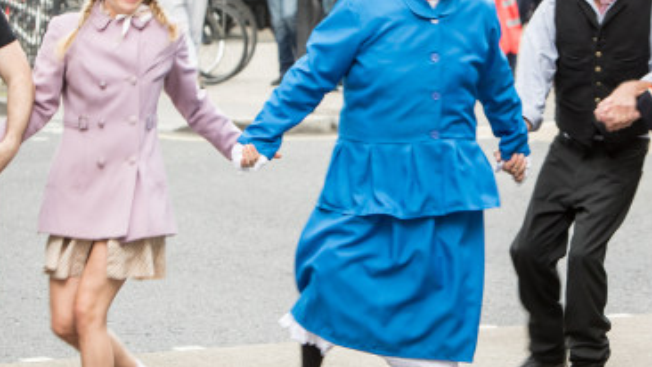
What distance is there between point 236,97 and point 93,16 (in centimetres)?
1185

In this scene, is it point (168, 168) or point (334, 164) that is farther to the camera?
point (168, 168)

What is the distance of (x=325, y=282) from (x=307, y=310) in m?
0.11

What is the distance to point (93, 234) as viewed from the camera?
6494 millimetres

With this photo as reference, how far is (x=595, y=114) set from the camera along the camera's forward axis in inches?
284

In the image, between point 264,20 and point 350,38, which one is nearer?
point 350,38

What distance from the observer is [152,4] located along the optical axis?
265 inches

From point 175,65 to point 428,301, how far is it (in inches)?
40.6

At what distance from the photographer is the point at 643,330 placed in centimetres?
857

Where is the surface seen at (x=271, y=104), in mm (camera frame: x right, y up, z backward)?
(-161, 235, -6762)

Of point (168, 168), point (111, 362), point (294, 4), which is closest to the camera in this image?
point (111, 362)

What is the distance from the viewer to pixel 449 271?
6829 mm

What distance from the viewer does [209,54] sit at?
19.9 m

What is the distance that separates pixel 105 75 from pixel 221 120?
50 centimetres

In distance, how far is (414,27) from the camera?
22.3 ft

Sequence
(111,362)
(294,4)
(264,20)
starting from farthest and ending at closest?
1. (264,20)
2. (294,4)
3. (111,362)

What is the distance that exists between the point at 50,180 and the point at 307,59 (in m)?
0.85

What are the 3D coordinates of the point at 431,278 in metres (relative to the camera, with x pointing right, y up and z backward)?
(0.32, -0.28, -6.80)

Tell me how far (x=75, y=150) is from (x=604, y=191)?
176cm

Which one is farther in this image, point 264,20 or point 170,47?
point 264,20

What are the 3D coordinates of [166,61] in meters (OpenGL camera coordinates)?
(-0.47, 0.36, -6.70)

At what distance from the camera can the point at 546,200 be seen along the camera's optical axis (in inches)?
290

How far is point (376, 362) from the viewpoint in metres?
8.05
